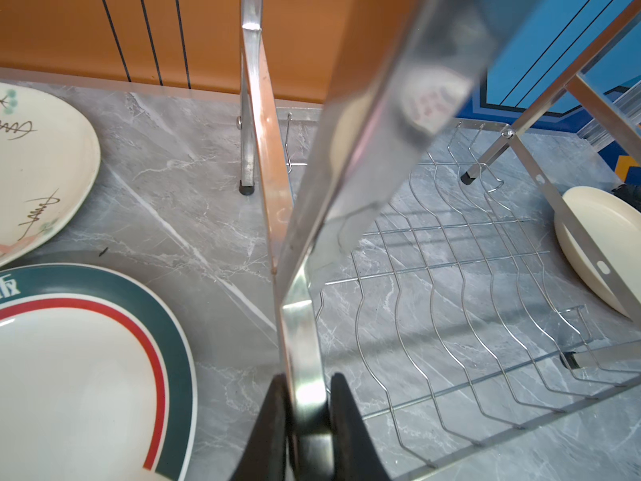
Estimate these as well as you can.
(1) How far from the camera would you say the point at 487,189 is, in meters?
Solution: ~0.399m.
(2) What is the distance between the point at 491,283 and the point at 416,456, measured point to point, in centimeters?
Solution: ~19.4cm.
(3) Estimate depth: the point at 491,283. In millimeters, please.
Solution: ~318mm.
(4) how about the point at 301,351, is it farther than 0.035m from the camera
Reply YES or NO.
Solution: YES.
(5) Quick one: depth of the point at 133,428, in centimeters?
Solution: ~17.7cm.
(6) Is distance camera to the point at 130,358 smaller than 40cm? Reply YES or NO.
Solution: YES.
